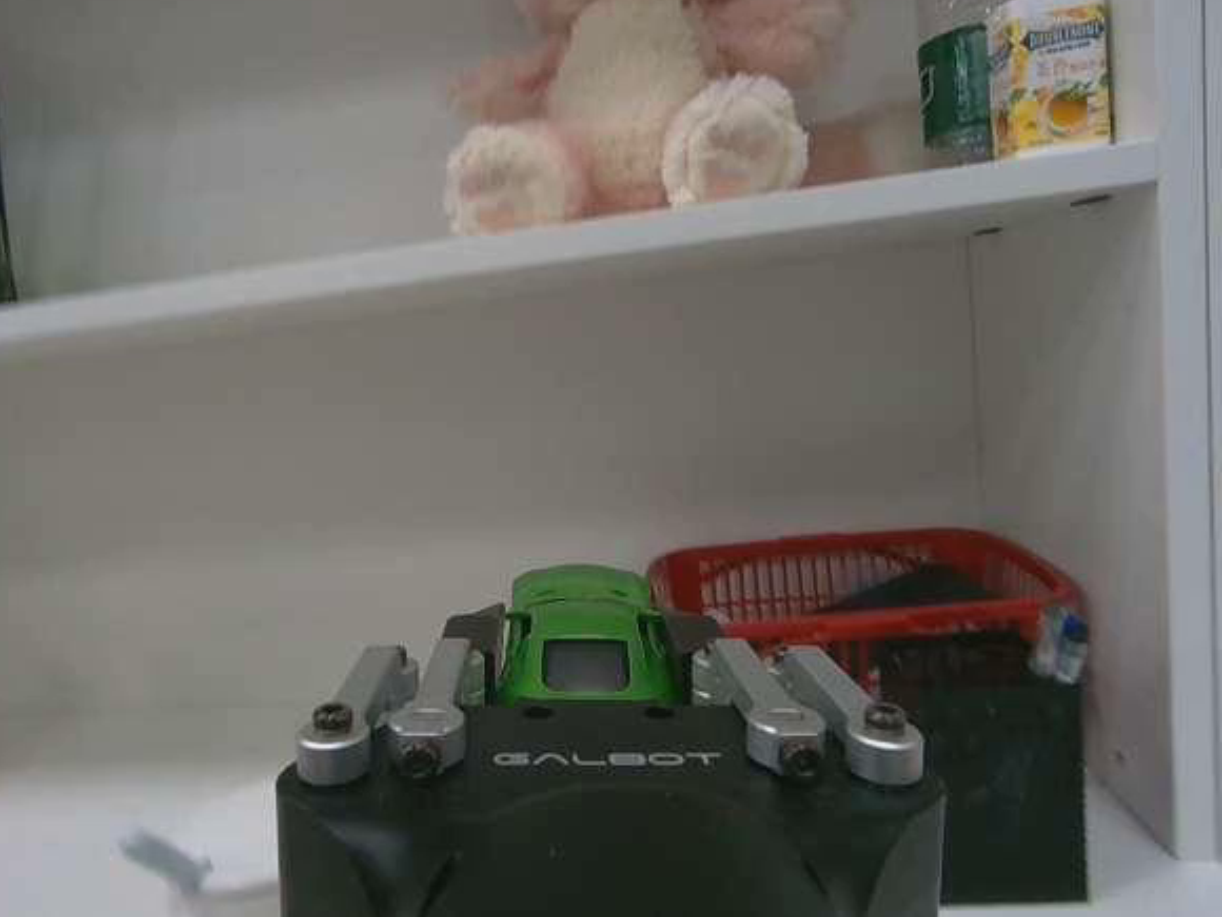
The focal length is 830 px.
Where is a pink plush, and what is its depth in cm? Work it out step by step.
Pixel: (647, 100)
Endpoints: (458, 83), (807, 83)
Size in the image = 807 − 458 = 349 px
Physical size ≈ 21.6 cm
Depth = focal length × physical size ÷ size in the image = 830 × 21.6 ÷ 349 = 51.4 cm
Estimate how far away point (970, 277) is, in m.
0.594
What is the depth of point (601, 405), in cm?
64.8
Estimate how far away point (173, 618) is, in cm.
73.4
